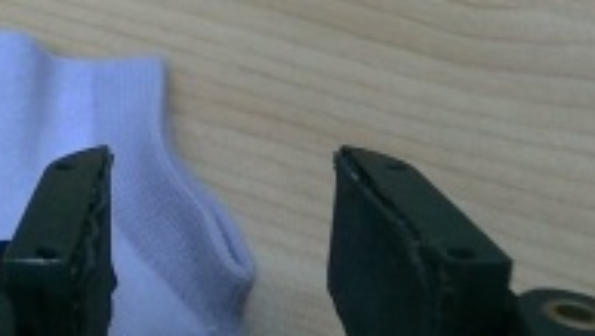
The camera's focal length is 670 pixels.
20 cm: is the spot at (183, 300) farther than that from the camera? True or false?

false

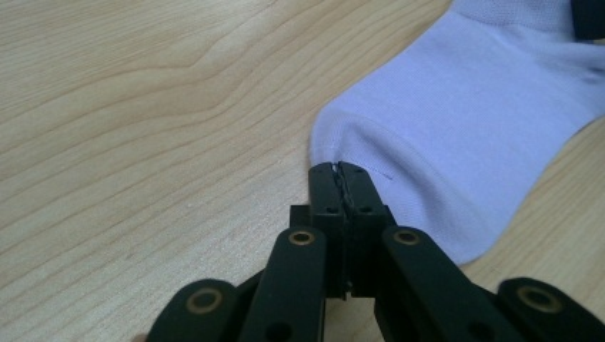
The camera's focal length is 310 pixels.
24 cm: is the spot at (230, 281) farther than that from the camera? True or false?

false

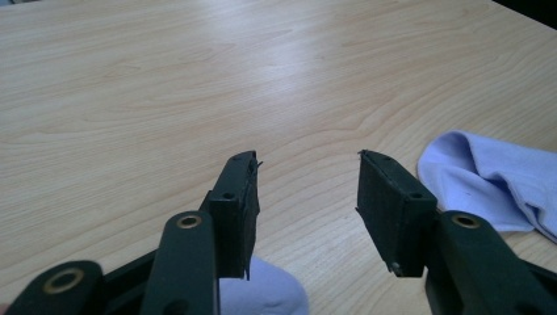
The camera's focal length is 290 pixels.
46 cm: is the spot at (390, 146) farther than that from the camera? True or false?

false

